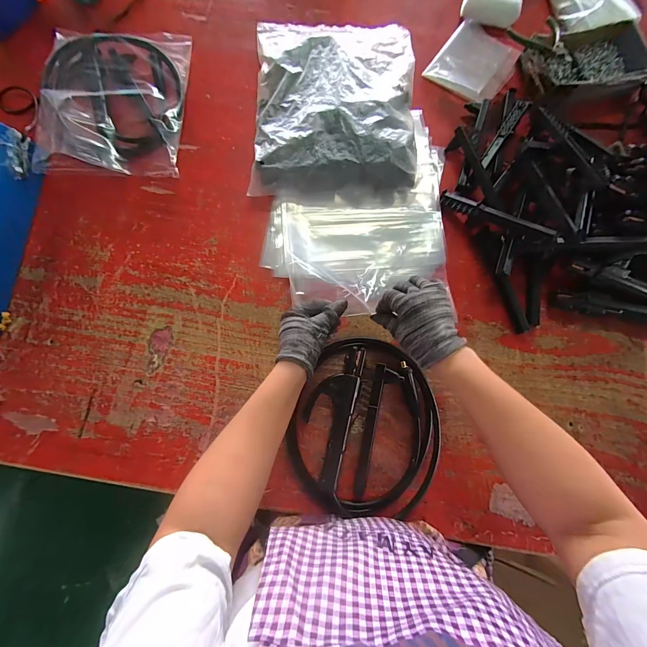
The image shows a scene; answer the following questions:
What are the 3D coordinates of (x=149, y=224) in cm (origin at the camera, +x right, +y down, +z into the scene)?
(-30.2, -17.2, 53.5)

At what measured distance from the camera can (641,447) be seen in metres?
0.456

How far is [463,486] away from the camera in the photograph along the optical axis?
44.3 centimetres

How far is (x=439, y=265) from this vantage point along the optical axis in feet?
1.658

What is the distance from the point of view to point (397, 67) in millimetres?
561

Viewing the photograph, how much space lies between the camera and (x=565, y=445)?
298 mm

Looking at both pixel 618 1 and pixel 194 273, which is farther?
pixel 618 1

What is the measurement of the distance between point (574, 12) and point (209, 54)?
71.8 cm

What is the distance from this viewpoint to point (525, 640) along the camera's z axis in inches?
7.88

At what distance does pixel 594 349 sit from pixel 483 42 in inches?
24.72

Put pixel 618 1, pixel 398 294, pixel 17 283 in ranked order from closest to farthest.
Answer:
1. pixel 398 294
2. pixel 17 283
3. pixel 618 1

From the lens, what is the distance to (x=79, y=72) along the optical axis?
574 mm

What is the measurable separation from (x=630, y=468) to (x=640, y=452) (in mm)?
30

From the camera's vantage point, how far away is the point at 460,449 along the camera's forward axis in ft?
1.486

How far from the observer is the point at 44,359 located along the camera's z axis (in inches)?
18.78

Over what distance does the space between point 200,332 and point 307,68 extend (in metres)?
0.506

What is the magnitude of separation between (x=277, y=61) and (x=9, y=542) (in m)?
1.827

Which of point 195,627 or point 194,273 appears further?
point 194,273

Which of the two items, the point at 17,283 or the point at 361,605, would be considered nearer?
the point at 361,605

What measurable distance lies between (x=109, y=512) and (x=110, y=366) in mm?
1414

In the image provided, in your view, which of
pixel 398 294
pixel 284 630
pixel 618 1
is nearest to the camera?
pixel 284 630

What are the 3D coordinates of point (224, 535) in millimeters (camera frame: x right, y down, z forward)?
(-95, 202, 295)

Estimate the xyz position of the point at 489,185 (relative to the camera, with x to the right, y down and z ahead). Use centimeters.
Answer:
(27.9, -23.3, 52.0)
